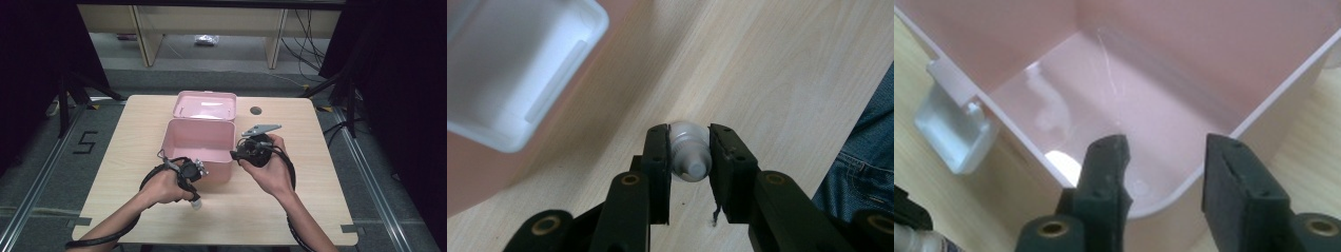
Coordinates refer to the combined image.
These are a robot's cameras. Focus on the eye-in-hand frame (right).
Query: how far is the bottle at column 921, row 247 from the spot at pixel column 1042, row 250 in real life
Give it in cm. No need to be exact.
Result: roughly 17cm
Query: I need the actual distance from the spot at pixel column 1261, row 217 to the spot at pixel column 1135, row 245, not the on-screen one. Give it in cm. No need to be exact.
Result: Somewhere around 10cm.
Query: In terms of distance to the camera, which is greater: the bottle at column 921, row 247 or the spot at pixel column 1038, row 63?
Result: The farther one is the spot at pixel column 1038, row 63.
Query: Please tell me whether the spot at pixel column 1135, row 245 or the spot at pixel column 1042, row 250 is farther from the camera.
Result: Probably the spot at pixel column 1135, row 245.
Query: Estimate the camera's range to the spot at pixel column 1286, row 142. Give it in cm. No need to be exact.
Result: Estimated at 27cm.
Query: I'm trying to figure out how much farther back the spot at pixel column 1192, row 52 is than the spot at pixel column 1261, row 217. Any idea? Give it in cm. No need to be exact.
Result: Depth difference is 22cm.
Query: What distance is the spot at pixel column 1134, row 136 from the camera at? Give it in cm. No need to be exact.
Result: It's roughly 29cm from the lens.
